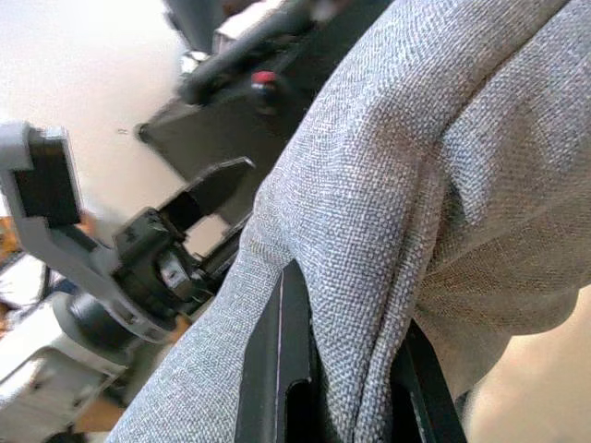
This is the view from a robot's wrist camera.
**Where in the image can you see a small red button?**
column 265, row 81

